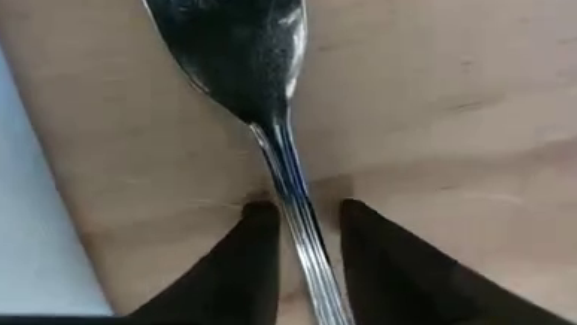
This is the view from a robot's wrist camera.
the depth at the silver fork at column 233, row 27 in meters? 0.085
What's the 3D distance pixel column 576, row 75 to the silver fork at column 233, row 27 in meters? 0.079
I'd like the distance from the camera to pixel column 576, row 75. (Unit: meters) 0.112
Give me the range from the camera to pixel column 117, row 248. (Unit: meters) 0.104
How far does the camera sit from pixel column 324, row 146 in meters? 0.105
